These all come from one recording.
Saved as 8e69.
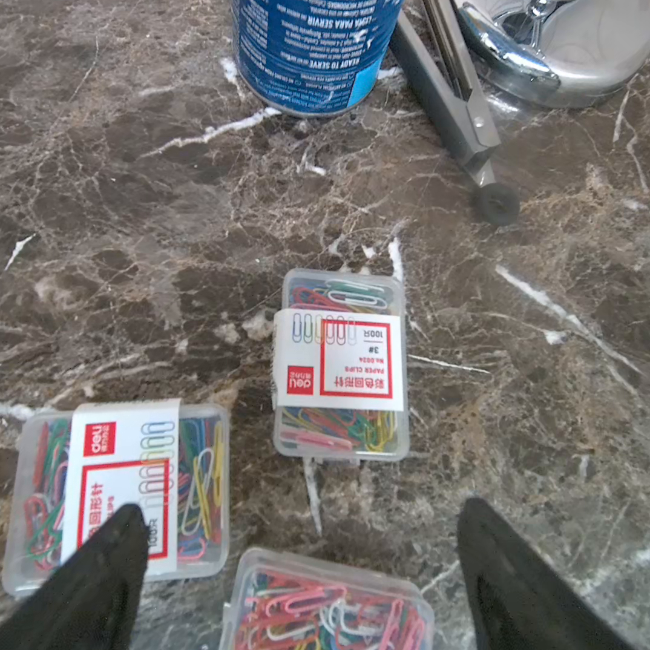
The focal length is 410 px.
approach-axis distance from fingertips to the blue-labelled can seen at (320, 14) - 5.3 inches
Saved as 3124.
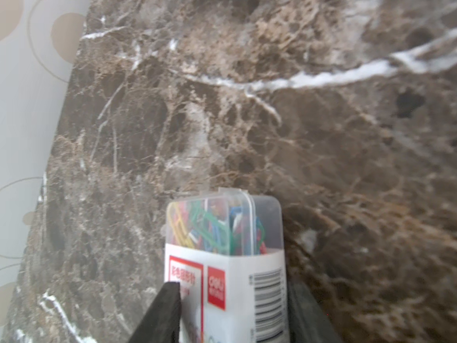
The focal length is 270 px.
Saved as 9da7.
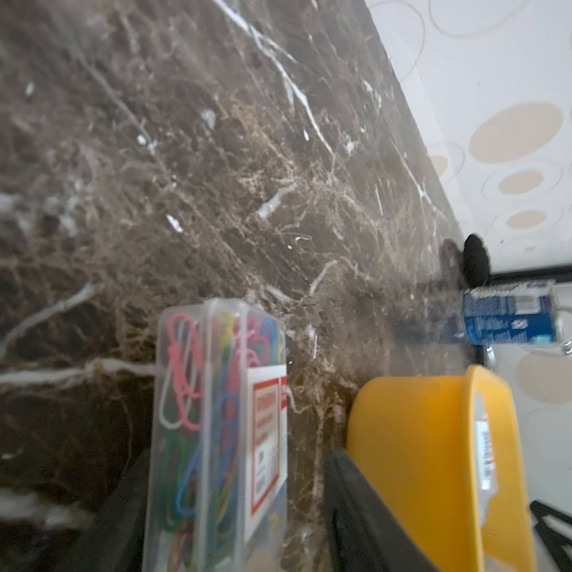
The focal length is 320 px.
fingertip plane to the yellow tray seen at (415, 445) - 1.6 inches
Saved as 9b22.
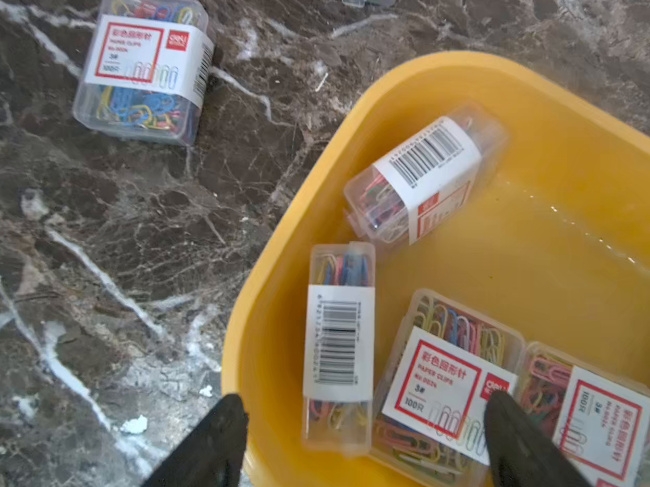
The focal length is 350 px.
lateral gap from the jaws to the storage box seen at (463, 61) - Right by 1.4 inches
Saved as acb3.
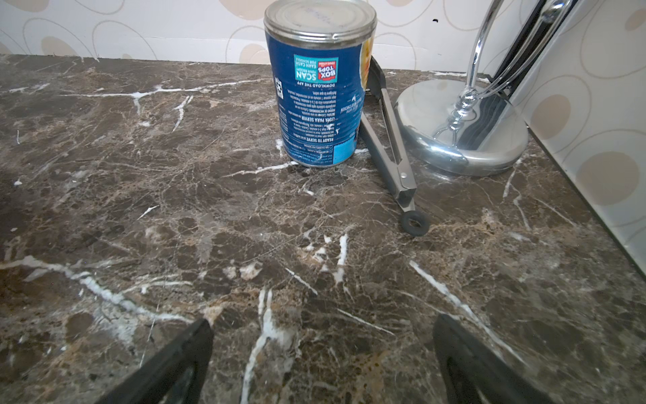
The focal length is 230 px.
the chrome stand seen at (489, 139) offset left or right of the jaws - Right by 6.8 inches
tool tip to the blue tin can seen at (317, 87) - 5.9 inches
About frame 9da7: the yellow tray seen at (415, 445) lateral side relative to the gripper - Right
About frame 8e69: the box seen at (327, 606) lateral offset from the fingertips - Right by 0.3 inches
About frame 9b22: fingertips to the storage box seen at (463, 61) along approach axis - 3.2 inches
